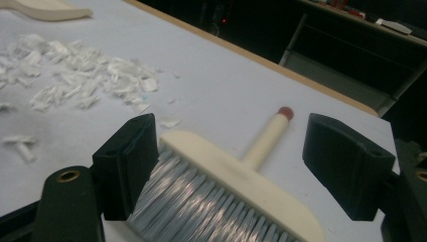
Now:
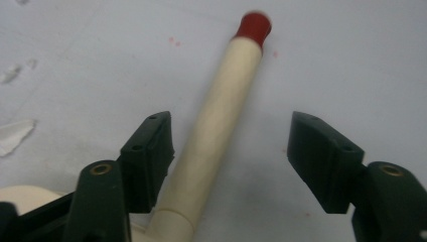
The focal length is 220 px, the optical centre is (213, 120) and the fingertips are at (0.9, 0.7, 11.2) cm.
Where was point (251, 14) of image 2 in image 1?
[284, 107]
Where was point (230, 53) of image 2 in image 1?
[274, 119]
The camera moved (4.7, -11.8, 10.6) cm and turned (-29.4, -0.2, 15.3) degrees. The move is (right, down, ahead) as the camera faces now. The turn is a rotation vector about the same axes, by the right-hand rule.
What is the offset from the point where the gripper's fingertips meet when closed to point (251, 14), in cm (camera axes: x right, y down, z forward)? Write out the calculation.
Same point in image 1: (284, 107)
Lens distortion: small
Corrected for the turn = (284, 107) rotated by (29.4, 0.2, -15.3) degrees = (276, -45)
Parallax in y = -45 - 14 = -59 px
Pixels from centre = -45 - 120 = -165 px
Depth = (focal length × move down - pixels from centre × move ahead) / parallax = (220 × (-11.8) - (-165) × 10.6) / (-59) = (-2596 - (-1749)) / (-59) = -847 / (-59) = 14.4 cm
Right of the camera = (x - centre x) × depth / focal length = (251 - 213) × 14.4 / 220 = 2.5 cm
Down from the camera = (y - centre y) × depth / focal length = (14 - 120) × 14.4 / 220 = -6.9 cm
From the fingertips = (right, down, depth) - fingertips = (2.5, -6.9, 14.4) - (0.9, 0.7, 11.2) = (1.6, -7.6, 3.2) cm
Would the fingertips close on that exact spot? no
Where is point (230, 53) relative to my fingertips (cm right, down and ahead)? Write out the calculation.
Same point in image 1: (274, 119)
Lens distortion: small
Corrected for the turn = (274, 119) rotated by (29.4, 0.2, -15.3) degrees = (266, -25)
Parallax in y = -25 - 53 = -78 px
Pixels from centre = -25 - 120 = -145 px
Depth = (focal length × move down - pixels from centre × move ahead) / parallax = (220 × (-11.8) - (-145) × 10.6) / (-78) = (-2596 - (-1537)) / (-78) = -1059 / (-78) = 13.6 cm
Right of the camera = (x - centre x) × depth / focal length = (230 - 213) × 13.6 / 220 = 1.1 cm
Down from the camera = (y - centre y) × depth / focal length = (53 - 120) × 13.6 / 220 = -4.1 cm
From the fingertips = (right, down, depth) - fingertips = (1.1, -4.1, 13.6) - (0.9, 0.7, 11.2) = (0.2, -4.8, 2.4) cm
Would the fingertips close on that exact spot? no
